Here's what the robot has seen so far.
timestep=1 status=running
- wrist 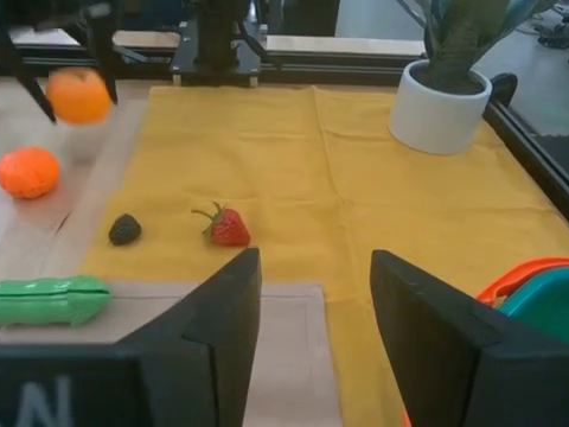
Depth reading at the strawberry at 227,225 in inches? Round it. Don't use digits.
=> thirteen inches
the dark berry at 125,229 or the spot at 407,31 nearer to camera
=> the dark berry at 125,229
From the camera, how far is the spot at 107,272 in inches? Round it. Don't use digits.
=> twelve inches
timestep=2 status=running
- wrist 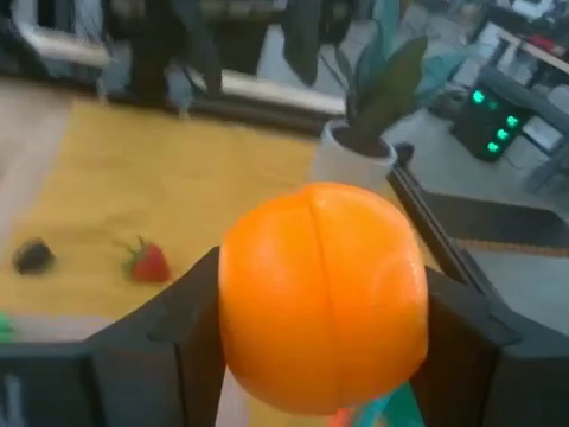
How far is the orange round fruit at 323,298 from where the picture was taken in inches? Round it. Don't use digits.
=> three inches
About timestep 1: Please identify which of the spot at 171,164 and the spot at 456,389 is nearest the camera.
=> the spot at 456,389
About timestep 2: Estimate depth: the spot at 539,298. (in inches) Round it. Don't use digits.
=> seventy-nine inches
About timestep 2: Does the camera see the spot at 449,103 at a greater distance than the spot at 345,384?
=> yes
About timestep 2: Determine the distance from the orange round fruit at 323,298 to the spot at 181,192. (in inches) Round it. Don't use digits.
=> fifteen inches
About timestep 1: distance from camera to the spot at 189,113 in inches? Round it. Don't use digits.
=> nineteen inches
